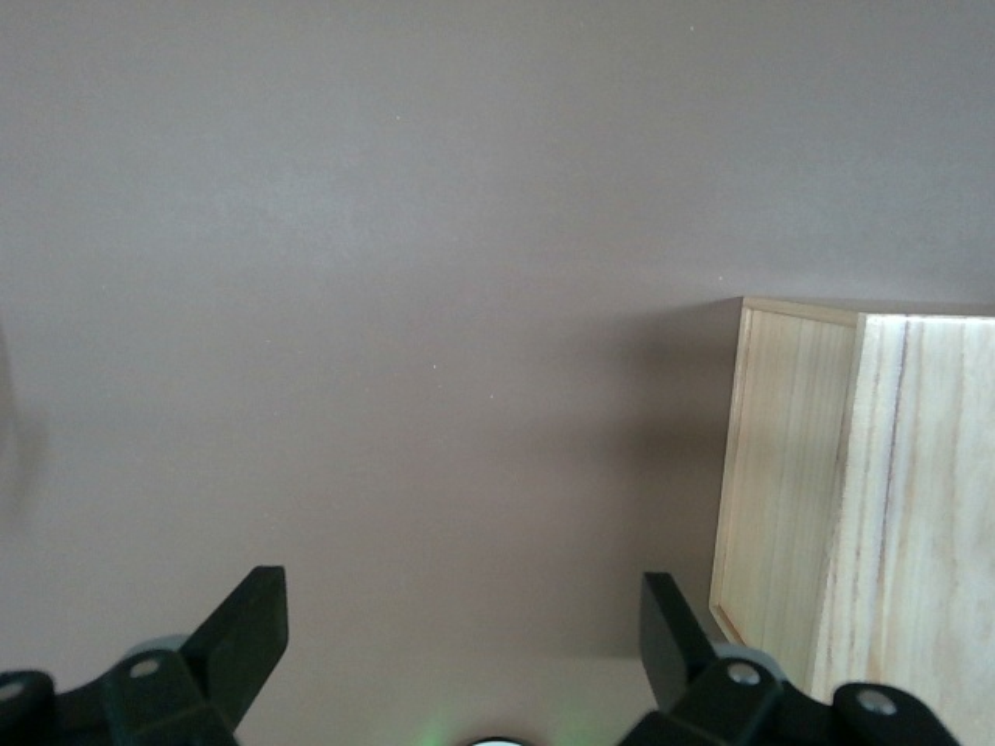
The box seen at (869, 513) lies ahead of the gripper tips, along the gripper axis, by 25.8 cm.
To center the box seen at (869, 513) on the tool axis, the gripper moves 27.1 cm to the right and 5.6 cm down.
